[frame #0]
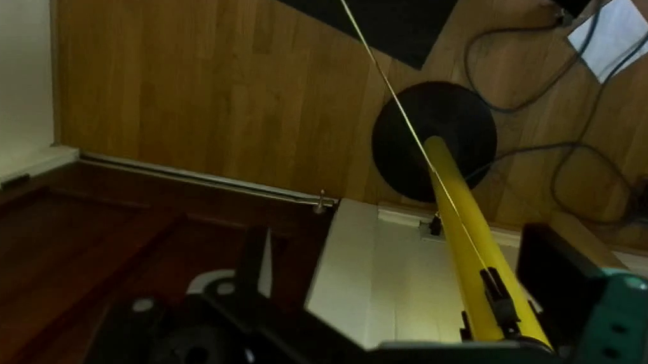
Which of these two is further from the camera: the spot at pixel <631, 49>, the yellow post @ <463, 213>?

the spot at pixel <631, 49>

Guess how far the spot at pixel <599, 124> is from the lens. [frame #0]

about 1.29 m

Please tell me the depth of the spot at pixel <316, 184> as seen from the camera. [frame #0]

about 1.45 m

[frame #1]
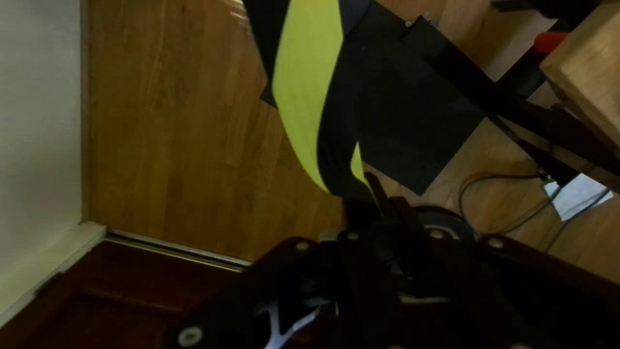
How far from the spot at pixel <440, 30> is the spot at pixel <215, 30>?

about 0.62 m

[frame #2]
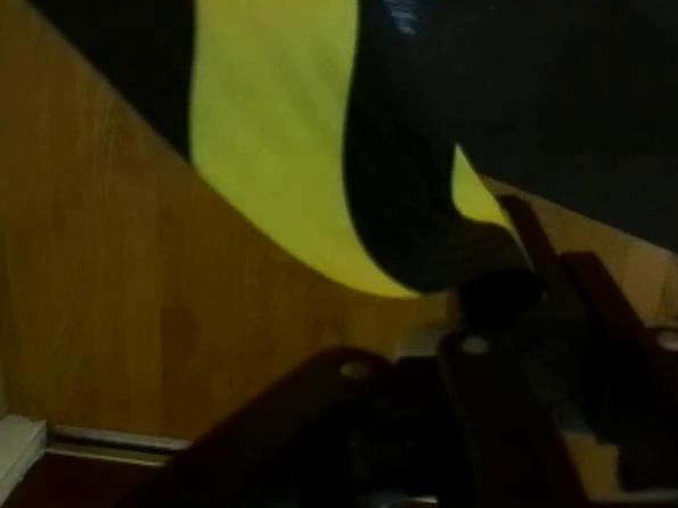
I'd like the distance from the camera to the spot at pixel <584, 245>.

about 1.16 m

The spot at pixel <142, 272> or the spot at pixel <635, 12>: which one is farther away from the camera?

the spot at pixel <142, 272>

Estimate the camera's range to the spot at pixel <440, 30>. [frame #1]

about 0.97 m

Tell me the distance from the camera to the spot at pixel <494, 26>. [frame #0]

about 1.25 m

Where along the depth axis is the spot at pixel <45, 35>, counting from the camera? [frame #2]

about 1.13 m

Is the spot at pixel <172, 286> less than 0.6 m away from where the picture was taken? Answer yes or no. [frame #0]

no

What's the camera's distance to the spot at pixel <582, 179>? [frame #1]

about 1.10 m

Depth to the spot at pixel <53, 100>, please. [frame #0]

about 1.43 m

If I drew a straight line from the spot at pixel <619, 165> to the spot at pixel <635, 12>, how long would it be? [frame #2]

about 0.20 m

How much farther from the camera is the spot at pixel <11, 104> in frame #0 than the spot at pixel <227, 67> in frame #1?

0.23 m

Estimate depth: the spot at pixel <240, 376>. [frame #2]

about 1.32 m

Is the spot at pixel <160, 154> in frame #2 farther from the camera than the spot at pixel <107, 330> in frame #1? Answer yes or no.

yes

